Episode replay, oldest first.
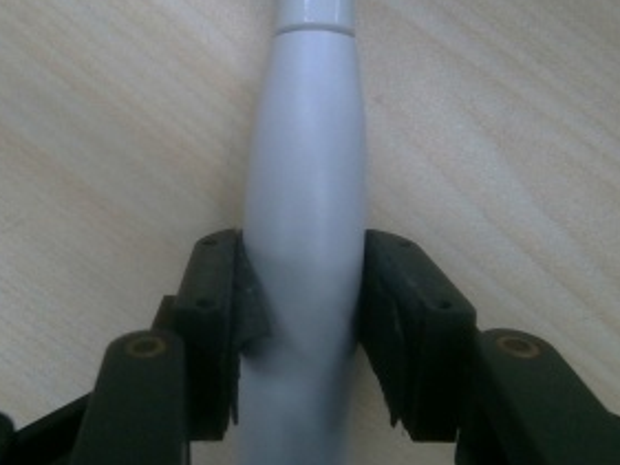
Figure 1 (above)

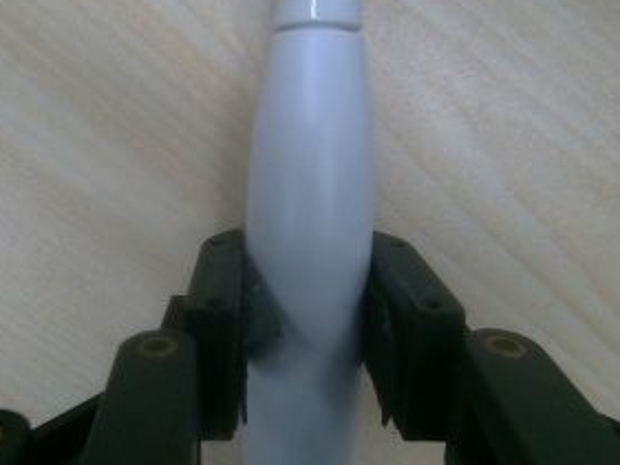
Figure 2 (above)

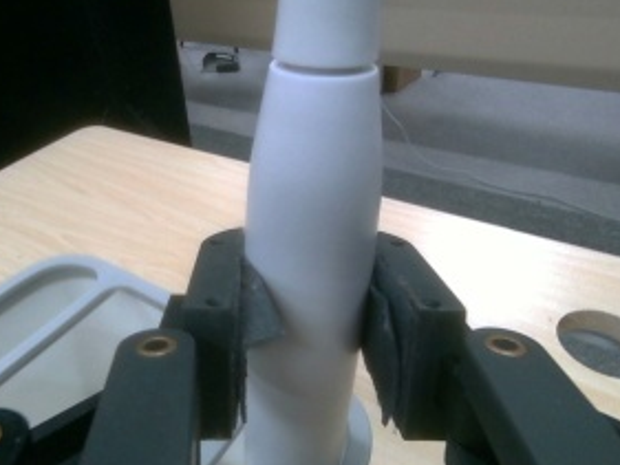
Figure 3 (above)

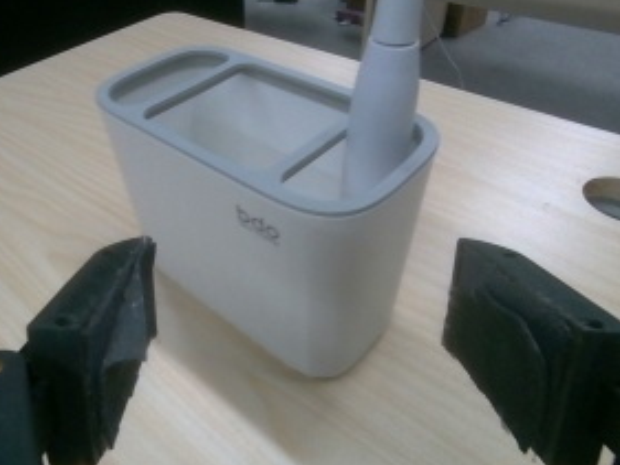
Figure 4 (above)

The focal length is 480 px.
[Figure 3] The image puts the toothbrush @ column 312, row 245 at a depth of 83mm.
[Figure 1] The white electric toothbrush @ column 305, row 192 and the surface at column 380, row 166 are 39mm apart.
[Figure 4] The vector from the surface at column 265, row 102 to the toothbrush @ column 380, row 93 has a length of 94mm.
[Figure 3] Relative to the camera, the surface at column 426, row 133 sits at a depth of 1906mm.
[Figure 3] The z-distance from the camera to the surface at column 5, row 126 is 939mm.
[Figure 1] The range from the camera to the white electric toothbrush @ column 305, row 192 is 81mm.
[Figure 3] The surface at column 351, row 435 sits 109mm from the camera.
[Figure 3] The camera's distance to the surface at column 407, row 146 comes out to 1833mm.
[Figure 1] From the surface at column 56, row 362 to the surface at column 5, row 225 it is 37mm.
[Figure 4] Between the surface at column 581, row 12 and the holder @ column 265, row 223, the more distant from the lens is the surface at column 581, row 12.
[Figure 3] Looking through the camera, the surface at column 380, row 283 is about 92mm away.
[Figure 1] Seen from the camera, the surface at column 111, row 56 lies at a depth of 107mm.
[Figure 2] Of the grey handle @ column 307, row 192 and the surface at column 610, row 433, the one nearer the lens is the surface at column 610, row 433.
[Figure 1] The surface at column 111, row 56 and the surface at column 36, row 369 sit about 80mm from each other.
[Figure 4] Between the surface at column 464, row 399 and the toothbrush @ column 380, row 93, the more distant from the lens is the surface at column 464, row 399.
